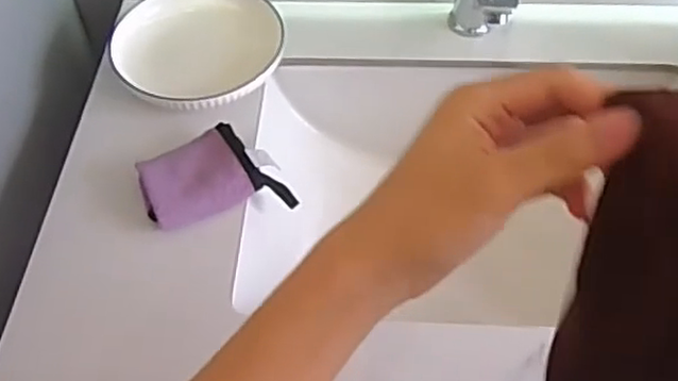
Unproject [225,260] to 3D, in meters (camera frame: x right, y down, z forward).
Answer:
(-0.101, 0.062, 0.614)

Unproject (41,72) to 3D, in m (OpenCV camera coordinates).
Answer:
(-0.320, -0.127, 0.743)

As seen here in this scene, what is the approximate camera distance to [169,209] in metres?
0.605

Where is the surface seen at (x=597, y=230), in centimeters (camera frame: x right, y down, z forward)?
(11.3, 1.7, 30.0)

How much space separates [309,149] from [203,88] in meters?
0.128

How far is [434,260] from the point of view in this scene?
289mm

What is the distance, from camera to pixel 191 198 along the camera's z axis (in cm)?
61.2

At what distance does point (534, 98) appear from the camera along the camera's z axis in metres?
0.286

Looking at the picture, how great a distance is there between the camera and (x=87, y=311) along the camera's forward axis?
0.564 m

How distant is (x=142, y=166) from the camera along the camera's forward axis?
632mm

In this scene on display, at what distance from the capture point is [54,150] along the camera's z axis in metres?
0.756

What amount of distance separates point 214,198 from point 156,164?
0.214 ft

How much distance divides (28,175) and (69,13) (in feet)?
0.679

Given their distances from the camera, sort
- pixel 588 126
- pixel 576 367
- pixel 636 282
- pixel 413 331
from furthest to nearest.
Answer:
pixel 413 331
pixel 576 367
pixel 636 282
pixel 588 126

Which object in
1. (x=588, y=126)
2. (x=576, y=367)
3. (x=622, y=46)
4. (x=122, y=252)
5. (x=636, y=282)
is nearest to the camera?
(x=588, y=126)

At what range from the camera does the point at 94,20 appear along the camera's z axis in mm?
841

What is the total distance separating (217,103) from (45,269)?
228 millimetres

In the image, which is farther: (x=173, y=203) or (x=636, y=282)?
(x=173, y=203)

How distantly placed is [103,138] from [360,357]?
1.087ft

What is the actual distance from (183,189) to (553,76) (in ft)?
1.330

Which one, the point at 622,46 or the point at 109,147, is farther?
the point at 622,46

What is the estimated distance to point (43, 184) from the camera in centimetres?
72.9

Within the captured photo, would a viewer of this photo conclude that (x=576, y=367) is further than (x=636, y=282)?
Yes
